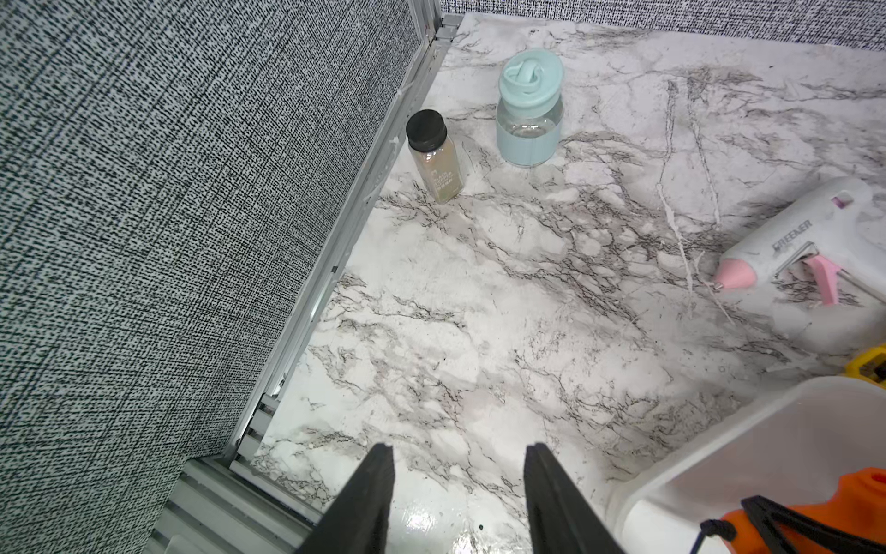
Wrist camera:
left or right of the gripper, the white glue gun? Tell me briefly.
Answer:
Right for the white glue gun.
left or right of the gripper, the pink nose? Tell me briefly.
Answer:
Right for the pink nose.
Would the hand remain short of the white glue gun following a 400 millimetres forward move along its axis? Write 1 for yes and 0 for no.
Answer:
0
How far must the end effector move forward until its tips are level with the pink nose? Answer in a sentence.
Answer:
The pink nose is 206 millimetres ahead.
